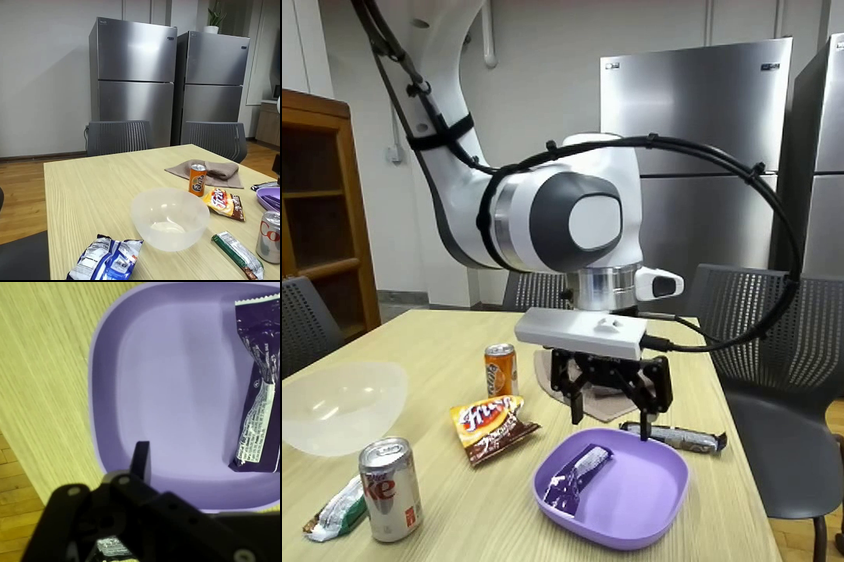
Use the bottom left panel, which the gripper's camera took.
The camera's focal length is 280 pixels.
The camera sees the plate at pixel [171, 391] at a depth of 9 inches.
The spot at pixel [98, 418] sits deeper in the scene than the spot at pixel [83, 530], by 5 inches.
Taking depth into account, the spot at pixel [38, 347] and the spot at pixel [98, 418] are 3 inches apart.
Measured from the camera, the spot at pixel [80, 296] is 9 inches away.
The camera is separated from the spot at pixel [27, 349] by 10 inches.
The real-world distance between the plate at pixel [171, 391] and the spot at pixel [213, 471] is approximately 3 inches.
